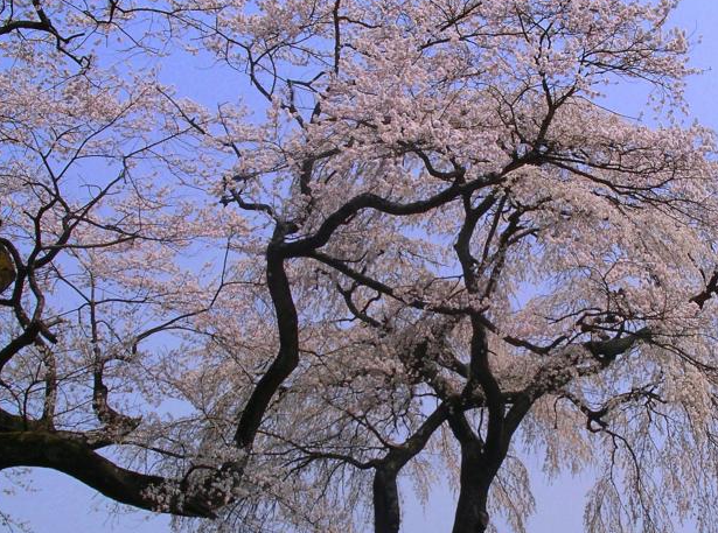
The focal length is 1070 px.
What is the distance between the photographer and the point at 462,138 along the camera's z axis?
1131 centimetres

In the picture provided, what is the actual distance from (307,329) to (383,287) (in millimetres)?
2888

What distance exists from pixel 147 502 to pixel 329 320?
5426 mm

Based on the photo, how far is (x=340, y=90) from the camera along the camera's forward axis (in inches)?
450

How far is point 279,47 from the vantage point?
1168 cm

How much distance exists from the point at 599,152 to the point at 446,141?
2.36 meters

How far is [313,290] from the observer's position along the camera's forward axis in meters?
14.2

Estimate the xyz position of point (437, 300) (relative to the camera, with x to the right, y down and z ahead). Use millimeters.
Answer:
(892, 386, 12172)

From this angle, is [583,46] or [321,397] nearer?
[583,46]

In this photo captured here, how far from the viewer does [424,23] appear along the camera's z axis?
11.8 metres

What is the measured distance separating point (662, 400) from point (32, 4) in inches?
318

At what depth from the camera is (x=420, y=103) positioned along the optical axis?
11.6 meters

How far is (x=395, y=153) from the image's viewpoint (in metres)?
11.5

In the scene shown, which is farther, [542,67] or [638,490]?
[638,490]

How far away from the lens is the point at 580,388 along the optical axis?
12823mm

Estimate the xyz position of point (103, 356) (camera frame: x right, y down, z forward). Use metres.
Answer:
(-2.42, 0.86, 10.36)

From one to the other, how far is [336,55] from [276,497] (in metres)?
4.74

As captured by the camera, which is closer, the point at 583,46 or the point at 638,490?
the point at 583,46

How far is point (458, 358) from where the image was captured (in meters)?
14.3

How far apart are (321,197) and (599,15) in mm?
3578

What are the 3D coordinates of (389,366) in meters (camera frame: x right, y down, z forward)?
(0.36, 1.18, 12.53)
